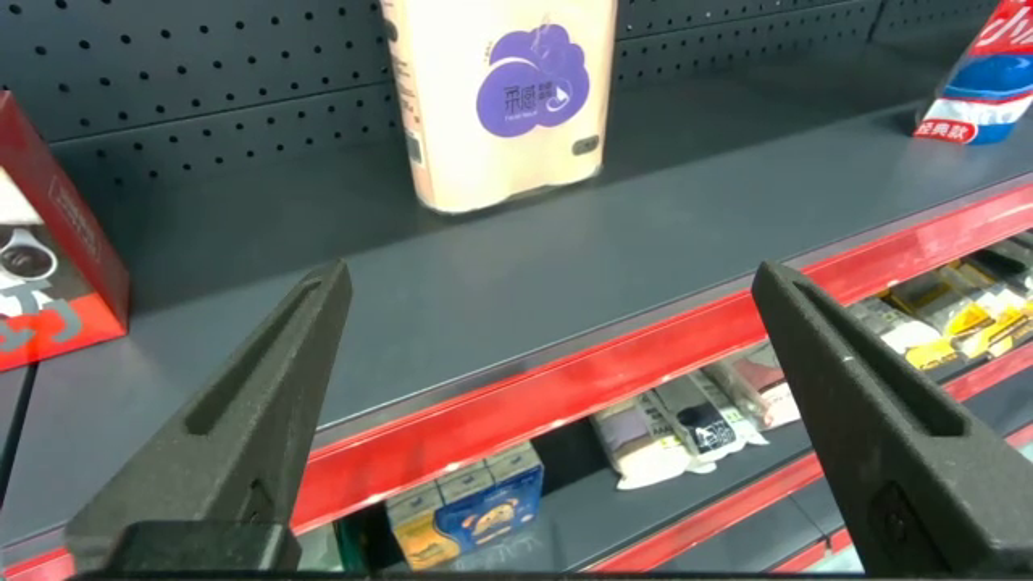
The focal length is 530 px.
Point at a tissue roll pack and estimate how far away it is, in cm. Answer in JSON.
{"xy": [501, 62], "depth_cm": 34.0}
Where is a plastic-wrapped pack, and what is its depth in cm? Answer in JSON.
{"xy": [748, 373], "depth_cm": 73.3}
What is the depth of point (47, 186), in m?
0.278
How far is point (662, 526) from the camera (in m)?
0.640
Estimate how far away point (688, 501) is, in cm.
65.7
